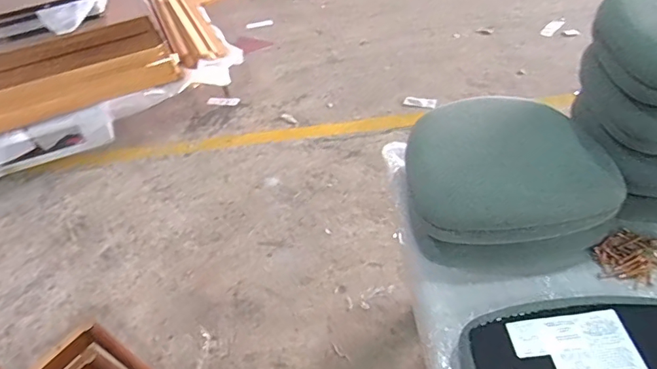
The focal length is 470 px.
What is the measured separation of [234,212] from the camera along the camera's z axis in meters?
2.509

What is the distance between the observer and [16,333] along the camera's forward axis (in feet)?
6.981

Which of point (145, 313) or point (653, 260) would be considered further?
point (145, 313)

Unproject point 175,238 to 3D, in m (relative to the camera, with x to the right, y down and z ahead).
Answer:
(-0.780, 0.275, 2.406)

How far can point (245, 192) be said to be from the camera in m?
2.630

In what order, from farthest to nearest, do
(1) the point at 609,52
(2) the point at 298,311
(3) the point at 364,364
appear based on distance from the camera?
(2) the point at 298,311 > (3) the point at 364,364 > (1) the point at 609,52

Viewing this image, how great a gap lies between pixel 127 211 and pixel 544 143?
2.220 meters

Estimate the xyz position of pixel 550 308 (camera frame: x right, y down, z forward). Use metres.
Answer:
(0.450, 0.251, 0.955)

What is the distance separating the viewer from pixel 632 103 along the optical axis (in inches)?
38.81

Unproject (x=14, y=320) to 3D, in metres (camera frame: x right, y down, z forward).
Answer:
(-1.453, 0.630, 2.179)

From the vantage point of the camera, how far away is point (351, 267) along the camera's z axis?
218.8cm

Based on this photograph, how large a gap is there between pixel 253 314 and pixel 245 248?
396mm

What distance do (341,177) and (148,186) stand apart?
114.9cm

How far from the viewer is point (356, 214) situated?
7.938ft

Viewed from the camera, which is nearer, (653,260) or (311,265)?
(653,260)

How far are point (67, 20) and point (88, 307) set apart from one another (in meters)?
1.456

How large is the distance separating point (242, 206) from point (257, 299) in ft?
1.975

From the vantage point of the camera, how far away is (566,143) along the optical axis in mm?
1094

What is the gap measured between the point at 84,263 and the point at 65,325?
1.115 ft

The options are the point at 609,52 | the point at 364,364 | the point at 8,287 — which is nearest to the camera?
the point at 609,52

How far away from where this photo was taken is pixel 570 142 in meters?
1.091

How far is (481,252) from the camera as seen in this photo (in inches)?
42.38
